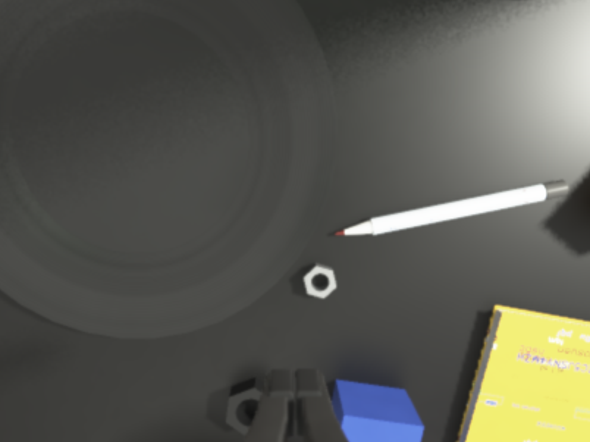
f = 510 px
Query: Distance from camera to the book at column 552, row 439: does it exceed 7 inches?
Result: yes
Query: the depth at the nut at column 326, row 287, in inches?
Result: about 13.2 inches
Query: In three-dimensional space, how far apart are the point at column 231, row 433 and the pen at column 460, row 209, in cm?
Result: about 22.1 centimeters
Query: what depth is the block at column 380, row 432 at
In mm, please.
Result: about 304 millimeters
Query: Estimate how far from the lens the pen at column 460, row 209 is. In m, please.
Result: about 0.327 meters
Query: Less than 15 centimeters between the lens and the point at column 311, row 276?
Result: no
